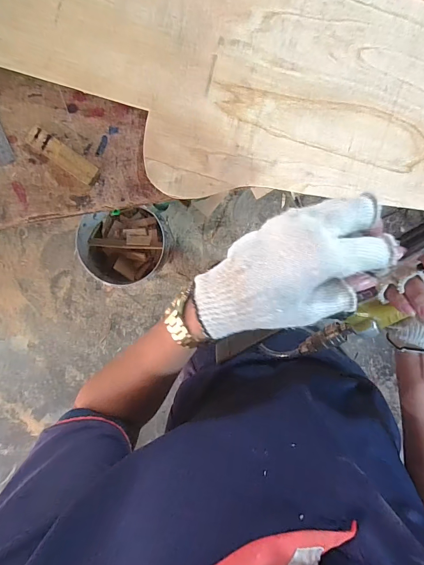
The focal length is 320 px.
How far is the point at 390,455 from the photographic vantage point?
13.90 inches

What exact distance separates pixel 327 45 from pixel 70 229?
1.10m

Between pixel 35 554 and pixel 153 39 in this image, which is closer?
pixel 35 554

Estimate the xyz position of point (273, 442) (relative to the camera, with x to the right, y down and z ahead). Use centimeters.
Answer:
(5.3, 13.6, 27.5)

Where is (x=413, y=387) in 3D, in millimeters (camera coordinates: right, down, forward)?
(221, 114, 346)

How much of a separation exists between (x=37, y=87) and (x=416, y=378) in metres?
0.73

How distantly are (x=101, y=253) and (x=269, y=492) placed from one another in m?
1.00

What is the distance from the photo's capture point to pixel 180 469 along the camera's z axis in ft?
0.84

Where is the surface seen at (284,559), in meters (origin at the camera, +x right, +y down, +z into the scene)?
(0.039, 0.146, 0.172)

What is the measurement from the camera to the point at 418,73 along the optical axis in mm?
552

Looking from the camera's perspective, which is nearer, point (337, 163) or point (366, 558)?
point (366, 558)

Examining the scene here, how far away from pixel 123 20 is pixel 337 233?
0.56m

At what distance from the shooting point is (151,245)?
1090mm

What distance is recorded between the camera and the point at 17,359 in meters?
1.36

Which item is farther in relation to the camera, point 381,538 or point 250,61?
point 250,61

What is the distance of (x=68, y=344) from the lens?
53.85 inches

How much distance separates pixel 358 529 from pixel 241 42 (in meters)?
0.66

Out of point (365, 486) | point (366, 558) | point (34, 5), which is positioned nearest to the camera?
point (366, 558)

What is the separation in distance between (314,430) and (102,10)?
0.69m

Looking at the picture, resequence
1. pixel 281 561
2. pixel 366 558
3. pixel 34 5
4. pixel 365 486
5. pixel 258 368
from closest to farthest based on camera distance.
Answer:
pixel 281 561 < pixel 366 558 < pixel 365 486 < pixel 258 368 < pixel 34 5

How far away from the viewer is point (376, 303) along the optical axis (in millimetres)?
311

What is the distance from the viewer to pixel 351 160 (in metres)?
0.58

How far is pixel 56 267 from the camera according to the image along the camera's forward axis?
1309mm
